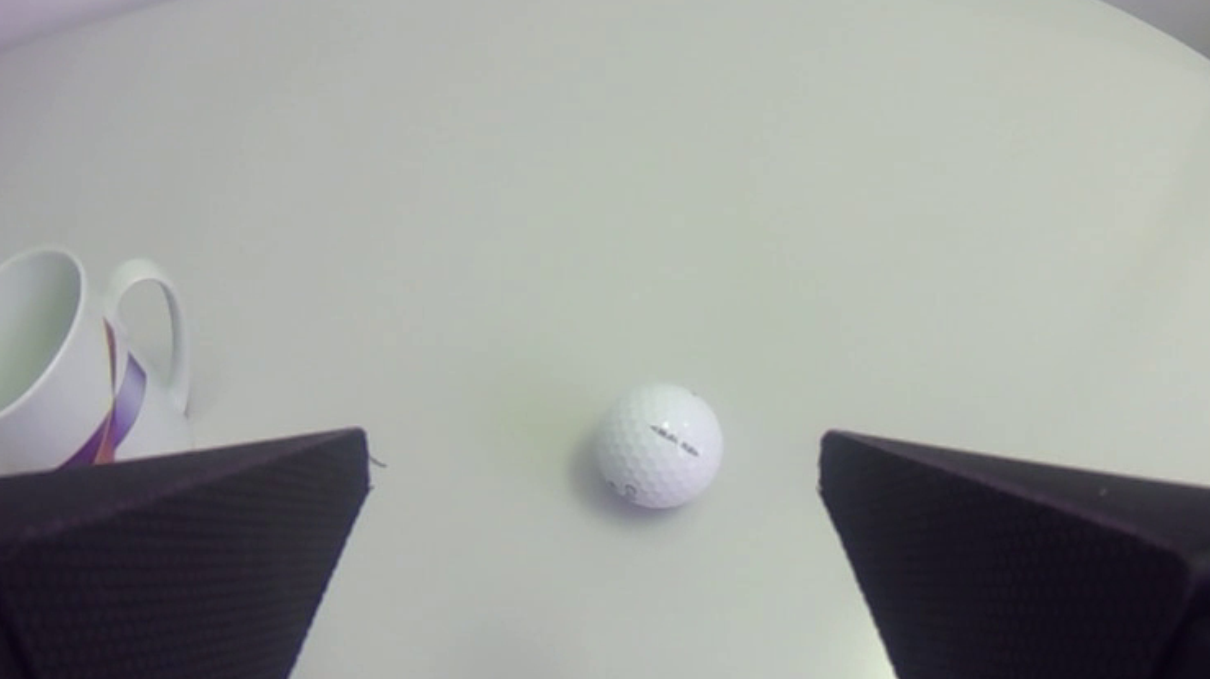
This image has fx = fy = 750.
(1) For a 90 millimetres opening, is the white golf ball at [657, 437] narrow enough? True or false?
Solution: True.
